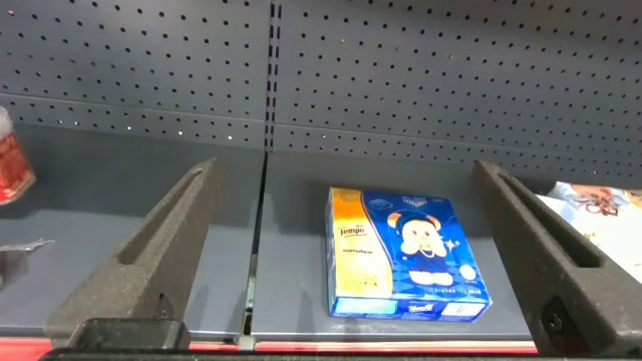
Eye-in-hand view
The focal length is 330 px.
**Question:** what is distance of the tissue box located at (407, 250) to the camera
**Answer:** Around 0.352 m

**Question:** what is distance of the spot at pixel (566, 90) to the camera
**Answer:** Around 0.475 m

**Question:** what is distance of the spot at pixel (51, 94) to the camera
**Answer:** Around 0.447 m

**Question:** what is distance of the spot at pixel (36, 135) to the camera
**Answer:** Around 0.464 m

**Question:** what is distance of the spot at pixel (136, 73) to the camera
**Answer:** Around 0.429 m

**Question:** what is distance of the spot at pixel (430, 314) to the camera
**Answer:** Around 0.339 m

